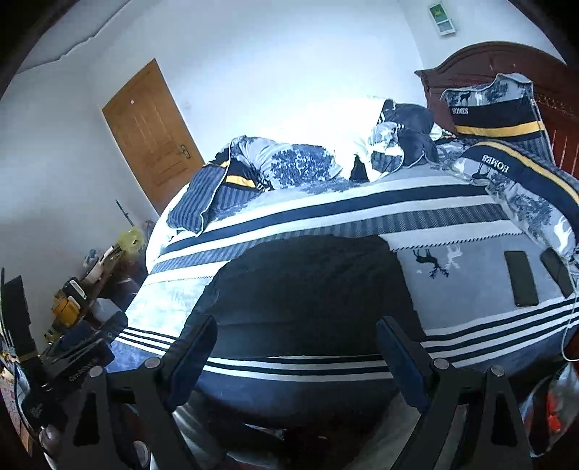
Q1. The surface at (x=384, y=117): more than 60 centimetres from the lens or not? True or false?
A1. True

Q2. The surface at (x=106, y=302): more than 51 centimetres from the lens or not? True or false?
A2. True

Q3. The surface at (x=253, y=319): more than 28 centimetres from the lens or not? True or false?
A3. True

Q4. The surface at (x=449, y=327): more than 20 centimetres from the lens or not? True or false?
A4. True

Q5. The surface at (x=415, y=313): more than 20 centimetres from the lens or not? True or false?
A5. True

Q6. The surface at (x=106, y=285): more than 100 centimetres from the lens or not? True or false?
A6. True

